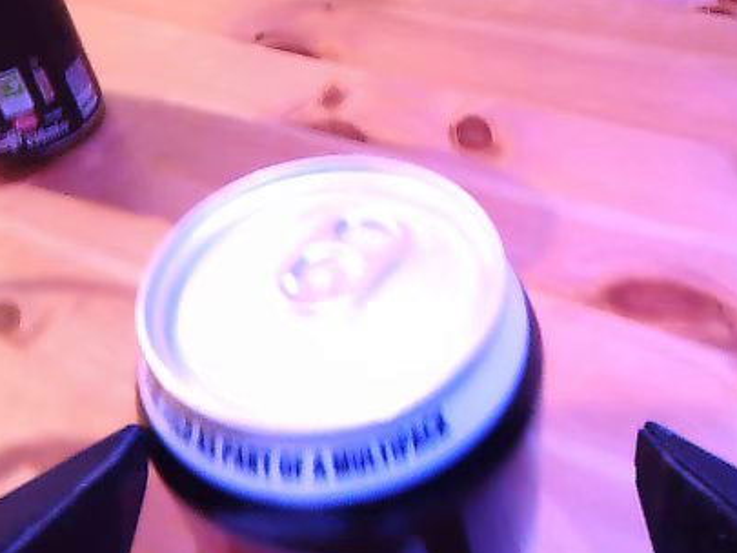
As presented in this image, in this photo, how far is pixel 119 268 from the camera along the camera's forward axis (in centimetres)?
29.9

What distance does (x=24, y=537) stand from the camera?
94 mm

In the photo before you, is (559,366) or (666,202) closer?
(559,366)

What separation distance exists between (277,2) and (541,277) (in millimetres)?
233

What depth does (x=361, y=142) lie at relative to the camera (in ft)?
1.09

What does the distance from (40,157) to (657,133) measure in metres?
0.25

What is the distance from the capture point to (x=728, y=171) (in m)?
0.29

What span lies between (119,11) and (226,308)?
373mm

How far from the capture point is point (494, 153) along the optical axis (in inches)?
12.53

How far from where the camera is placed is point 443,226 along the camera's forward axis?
11.9cm

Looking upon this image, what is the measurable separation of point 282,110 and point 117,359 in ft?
0.46

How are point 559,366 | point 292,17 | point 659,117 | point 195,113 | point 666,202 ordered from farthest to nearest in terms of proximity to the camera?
point 292,17
point 195,113
point 659,117
point 666,202
point 559,366

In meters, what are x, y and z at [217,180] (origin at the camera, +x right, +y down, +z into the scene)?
(-0.060, -0.038, 0.327)

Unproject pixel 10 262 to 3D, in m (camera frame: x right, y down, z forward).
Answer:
(-0.132, -0.005, 0.307)

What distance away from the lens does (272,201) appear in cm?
12.7

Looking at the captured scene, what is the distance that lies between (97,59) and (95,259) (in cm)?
14.7

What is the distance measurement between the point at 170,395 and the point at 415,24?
0.32m

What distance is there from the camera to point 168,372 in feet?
0.35

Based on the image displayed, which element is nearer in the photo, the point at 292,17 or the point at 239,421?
the point at 239,421

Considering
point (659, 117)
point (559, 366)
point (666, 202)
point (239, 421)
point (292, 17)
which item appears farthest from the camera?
point (292, 17)

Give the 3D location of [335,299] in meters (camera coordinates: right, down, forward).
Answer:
(-0.004, 0.003, 0.112)

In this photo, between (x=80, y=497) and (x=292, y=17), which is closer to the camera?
(x=80, y=497)

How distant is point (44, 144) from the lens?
0.34 metres
